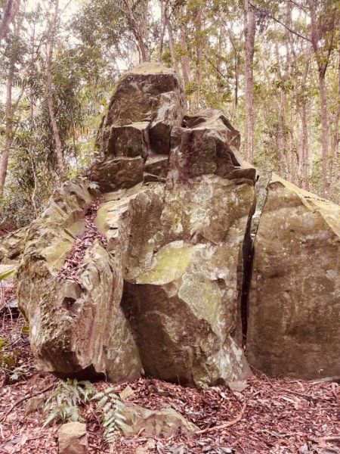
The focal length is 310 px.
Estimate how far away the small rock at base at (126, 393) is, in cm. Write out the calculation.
Edge pixels: (120, 397), (132, 388)
Physical size ≈ 18.4 cm
Size in pixels = √((132 − 120)² + (397 − 388)²) = 15 px
Distance from the camera = focal length × physical size ÷ size in pixels = 310 × 18.4 ÷ 15 = 380.3 cm
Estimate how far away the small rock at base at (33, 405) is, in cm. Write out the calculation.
Edge pixels: (25, 407), (44, 401)
Physical size ≈ 23.7 cm
Size in pixels = √((44 − 25)² + (407 − 401)²) = 20 px
Distance from the camera = focal length × physical size ÷ size in pixels = 310 × 23.7 ÷ 20 = 367.4 cm
